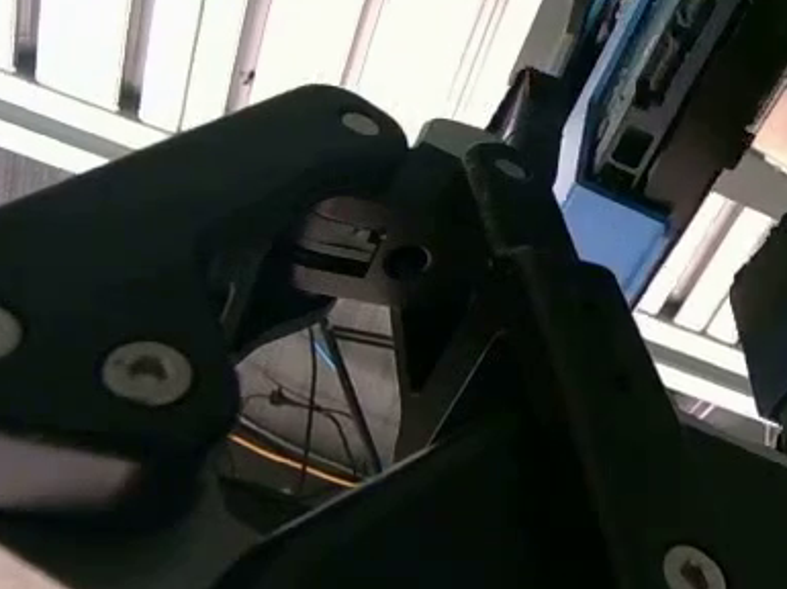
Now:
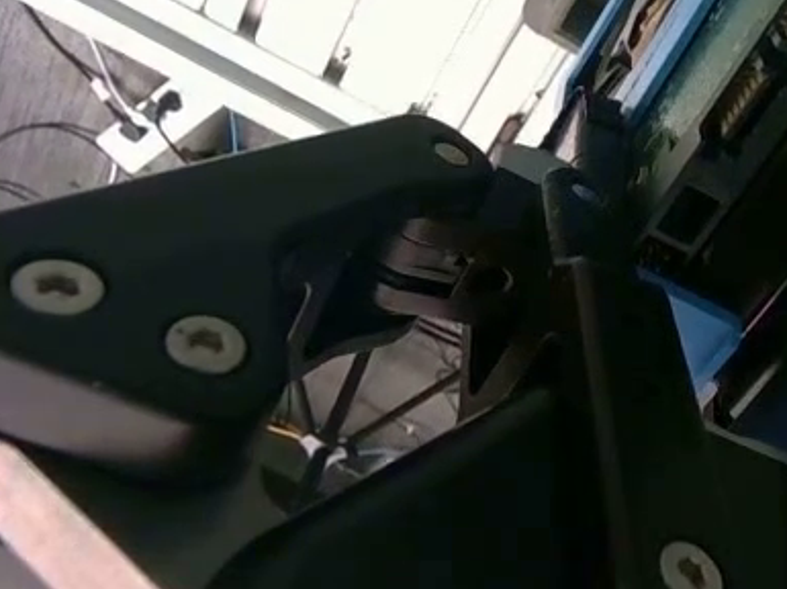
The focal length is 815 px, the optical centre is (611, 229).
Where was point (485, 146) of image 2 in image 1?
hidden
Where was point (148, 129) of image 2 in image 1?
hidden
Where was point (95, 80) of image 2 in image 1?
hidden
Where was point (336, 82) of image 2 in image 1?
hidden
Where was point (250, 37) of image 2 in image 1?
hidden
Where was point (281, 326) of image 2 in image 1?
on the gripper
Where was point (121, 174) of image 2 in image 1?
hidden
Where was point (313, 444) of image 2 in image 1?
hidden
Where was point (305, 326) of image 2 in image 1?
on the gripper
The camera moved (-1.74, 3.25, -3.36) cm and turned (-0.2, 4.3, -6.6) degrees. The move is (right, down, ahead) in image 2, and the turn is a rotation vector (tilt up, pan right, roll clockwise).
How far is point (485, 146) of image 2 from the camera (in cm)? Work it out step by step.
In image 1: hidden, so can't triangulate
Depth by eye ≈ 37.9 cm
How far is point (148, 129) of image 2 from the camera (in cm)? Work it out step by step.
In image 1: hidden, so can't triangulate
Depth by eye ≈ 127.3 cm
